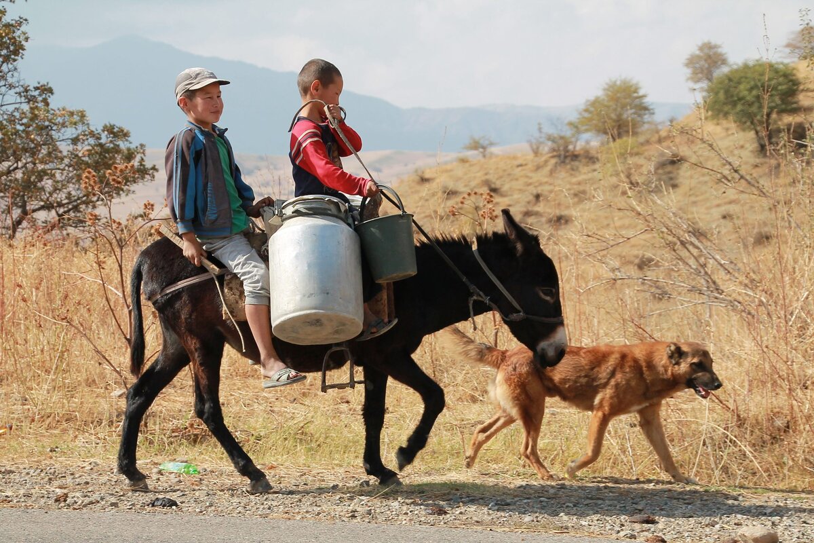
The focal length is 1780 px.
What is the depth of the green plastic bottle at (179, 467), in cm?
1406.2
